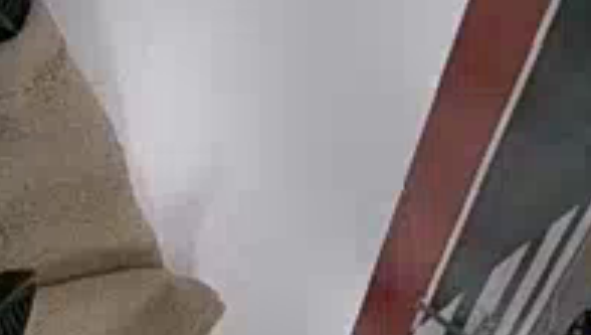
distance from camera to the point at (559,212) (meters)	5.1
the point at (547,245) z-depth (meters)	5.5
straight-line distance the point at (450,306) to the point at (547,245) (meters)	1.7
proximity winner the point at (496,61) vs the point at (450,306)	point at (496,61)
